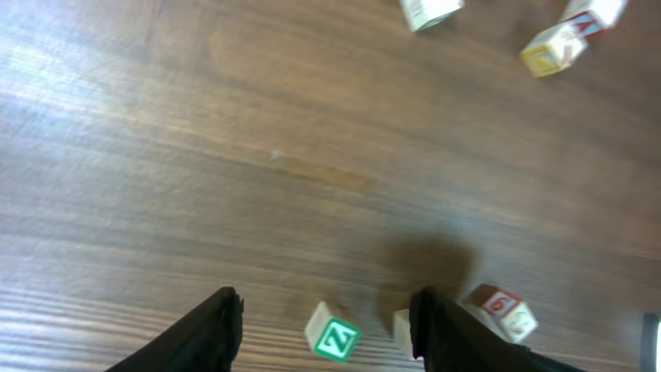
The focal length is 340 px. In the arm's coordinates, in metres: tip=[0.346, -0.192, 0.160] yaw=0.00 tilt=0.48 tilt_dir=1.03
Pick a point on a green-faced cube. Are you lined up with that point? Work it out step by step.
Green-faced cube: at (334, 335)
Going straight down, the gripper lands at: (271, 220)
Offset right in the image ≈ 0.027 m
Offset up in the image ≈ -0.053 m
Image right, in the arm's axes = (cos(yaw), sin(yaw)) = (cos(0.00), sin(0.00)) = (1.000, 0.000)
Image up, in the arm's axes = (-sin(yaw), cos(yaw)) = (0.000, 1.000)
Move = offset right × image right + offset up × image up = 0.027 × (1.000, 0.000) + (-0.053) × (0.000, 1.000) = (0.027, -0.053) m
Goal = tip + move = (0.346, -0.192) + (0.027, -0.053) = (0.373, -0.245) m
Distance to move = √(0.027² + (-0.053)²) = 0.059 m
Lined up (within 0.02 m)? 0.059 ≥ 0.02, so no
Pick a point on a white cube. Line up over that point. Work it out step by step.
White cube: at (589, 17)
Going straight down, the gripper lands at: (271, 220)
Offset right in the image ≈ 0.277 m
Offset up in the image ≈ 0.180 m
Image right, in the arm's axes = (cos(yaw), sin(yaw)) = (cos(0.00), sin(0.00)) = (1.000, 0.000)
Image up, in the arm's axes = (-sin(yaw), cos(yaw)) = (0.000, 1.000)
Move = offset right × image right + offset up × image up = 0.277 × (1.000, 0.000) + 0.180 × (0.000, 1.000) = (0.277, 0.180) m
Goal = tip + move = (0.346, -0.192) + (0.277, 0.180) = (0.623, -0.012) m
Distance to move = √(0.277² + 0.180²) = 0.330 m
Already lined up (within 0.02 m)? 0.330 ≥ 0.02, so no
